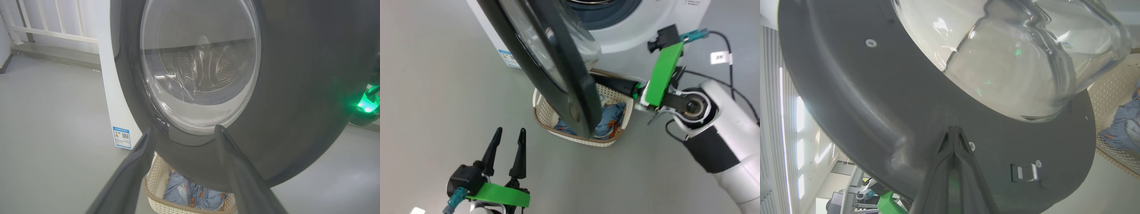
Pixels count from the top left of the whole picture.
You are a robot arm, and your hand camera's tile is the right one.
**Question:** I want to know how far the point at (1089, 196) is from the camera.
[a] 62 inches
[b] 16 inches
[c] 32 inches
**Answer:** b

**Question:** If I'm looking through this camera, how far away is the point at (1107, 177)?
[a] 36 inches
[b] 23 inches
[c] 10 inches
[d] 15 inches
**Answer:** d

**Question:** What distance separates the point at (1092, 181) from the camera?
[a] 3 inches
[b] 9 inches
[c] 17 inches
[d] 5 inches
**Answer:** c

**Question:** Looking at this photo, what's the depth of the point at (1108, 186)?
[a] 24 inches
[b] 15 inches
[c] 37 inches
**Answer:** b

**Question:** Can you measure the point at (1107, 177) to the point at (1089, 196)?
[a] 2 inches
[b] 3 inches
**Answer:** b

